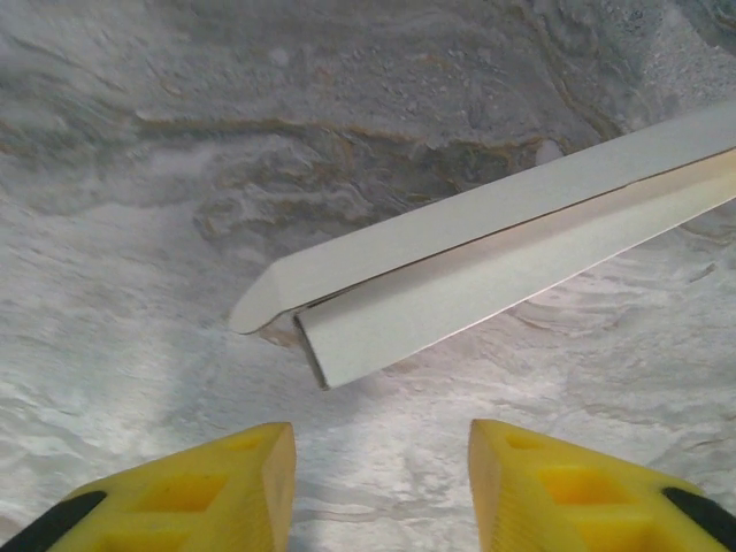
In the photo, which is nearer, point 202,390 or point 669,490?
point 669,490

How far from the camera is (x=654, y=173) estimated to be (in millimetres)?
156

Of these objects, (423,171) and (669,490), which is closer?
(669,490)

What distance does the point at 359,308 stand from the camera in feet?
0.476

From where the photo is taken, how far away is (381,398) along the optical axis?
291 millimetres

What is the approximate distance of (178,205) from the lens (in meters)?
0.258

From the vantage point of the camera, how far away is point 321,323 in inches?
5.63

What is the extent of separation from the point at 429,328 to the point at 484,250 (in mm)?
32

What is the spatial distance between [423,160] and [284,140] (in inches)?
3.35

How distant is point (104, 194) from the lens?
9.87 inches

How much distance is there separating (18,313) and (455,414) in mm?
268

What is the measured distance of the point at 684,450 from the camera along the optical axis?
1.107 feet

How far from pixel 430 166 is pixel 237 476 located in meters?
0.242

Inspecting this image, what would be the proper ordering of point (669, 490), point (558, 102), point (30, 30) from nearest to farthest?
point (669, 490), point (30, 30), point (558, 102)

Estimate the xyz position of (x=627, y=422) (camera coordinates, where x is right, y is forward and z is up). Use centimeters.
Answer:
(18.5, 32.6, -10.6)

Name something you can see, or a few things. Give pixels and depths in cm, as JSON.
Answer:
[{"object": "box", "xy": [493, 269], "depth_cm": 15.2}]

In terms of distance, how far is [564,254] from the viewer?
0.513 ft

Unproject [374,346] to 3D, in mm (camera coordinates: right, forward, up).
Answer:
(0, 145, -22)
